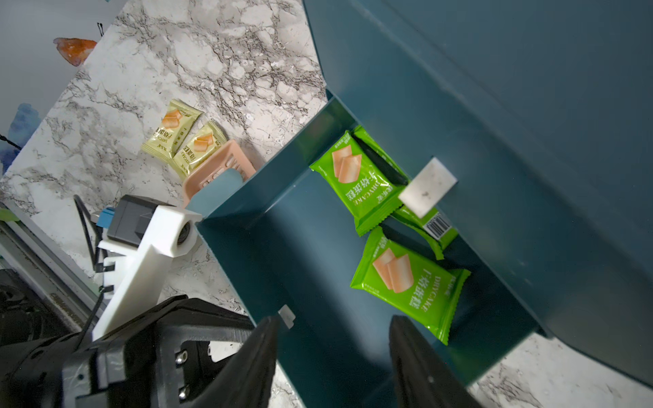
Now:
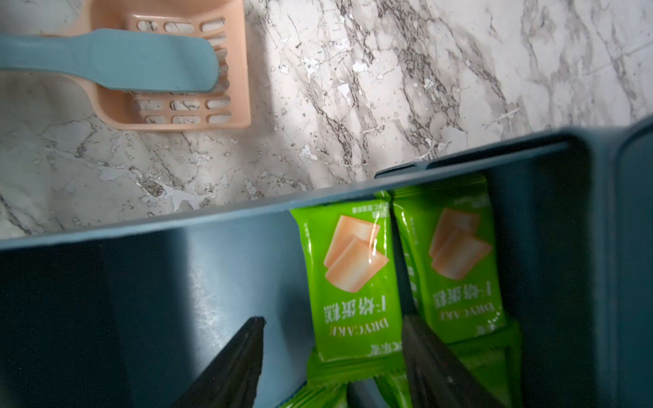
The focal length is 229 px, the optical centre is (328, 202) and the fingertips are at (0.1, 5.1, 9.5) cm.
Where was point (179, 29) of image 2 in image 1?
[218, 173]
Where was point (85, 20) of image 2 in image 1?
[186, 198]
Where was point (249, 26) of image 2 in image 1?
[244, 148]
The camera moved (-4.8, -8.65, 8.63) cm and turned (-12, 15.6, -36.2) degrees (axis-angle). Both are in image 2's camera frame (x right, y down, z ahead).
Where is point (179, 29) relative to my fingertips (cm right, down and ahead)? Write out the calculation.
In image 1: (218, 173)
Lens distortion: small, but non-square pixels can throw off triangulation
Depth by eye ≈ 17.0 cm
Right of the camera ≈ -11.1 cm
Down from the camera ≈ -12.1 cm
From the fingertips = (right, down, depth) - fingertips = (-11.1, -12.1, 17.0) - (0.1, 5.1, 9.5) = (-11.2, -17.2, 7.5) cm
Is that point where the fingertips would close? no
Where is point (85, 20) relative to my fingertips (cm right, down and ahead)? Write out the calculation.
In image 1: (186, 198)
Lens distortion: small
Corrected for the turn = (186, 198) rotated by (12, -15.6, 36.2) degrees = (127, 9)
Shift in x = 127 - 85 = 42 px
Pixels from centre = 127 - 328 = -201 px
Depth = (focal length · move right - pixels from centre · move ahead) / shift = (229 · (-4.8) - (-201) · 8.63) / 42 = (-1099.2 - (-1734.63)) / 42 = 635.43 / 42 = 15.1 cm
Right of the camera ≈ -16.1 cm
Down from the camera ≈ -11.3 cm
From the fingertips = (right, down, depth) - fingertips = (-16.1, -11.3, 15.1) - (0.1, 5.1, 9.5) = (-16.2, -16.4, 5.6) cm
Is that point where the fingertips would close? no
